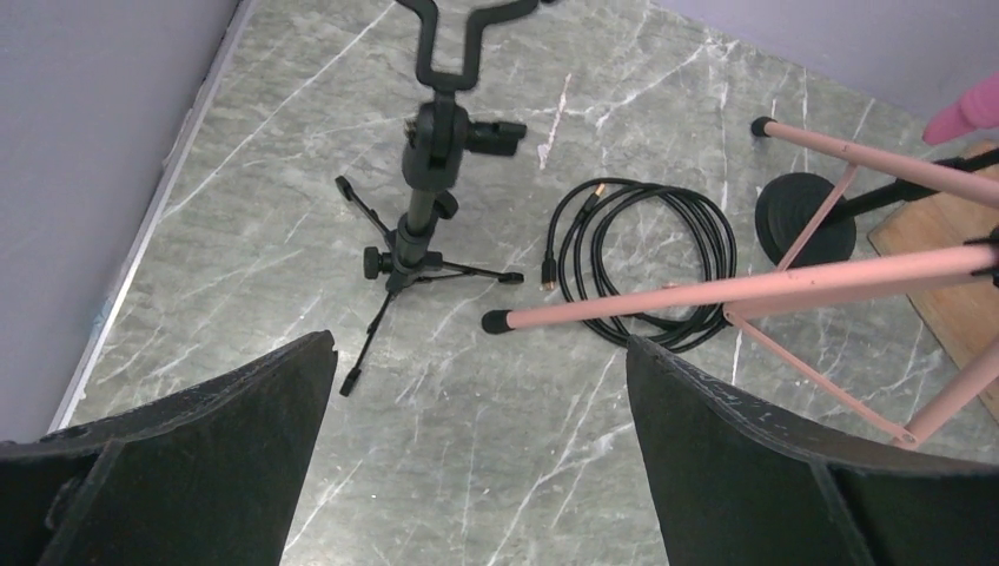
the tripod stand @ 445,135 from gripper fingertips (m):
0.066
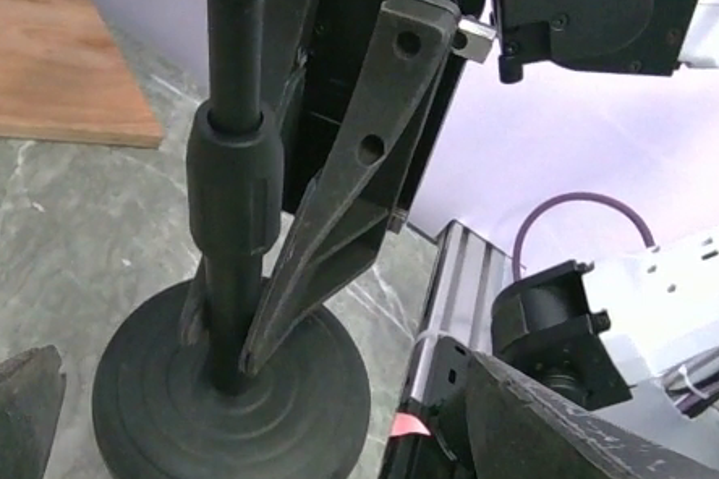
the brown wooden board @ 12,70 from gripper fingertips (m):
0.446
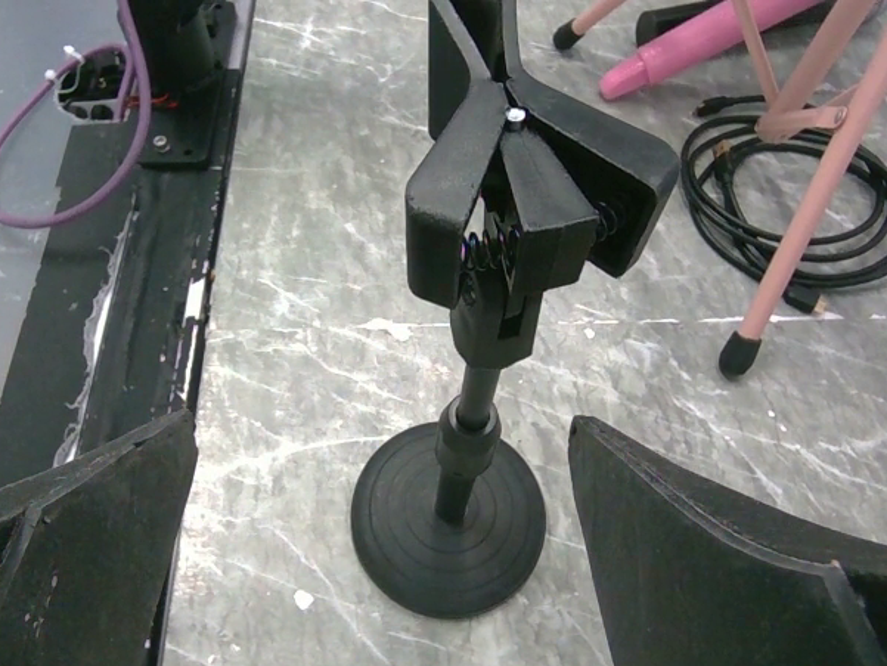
the stand @ 571,176 from gripper fingertips (m):
0.070
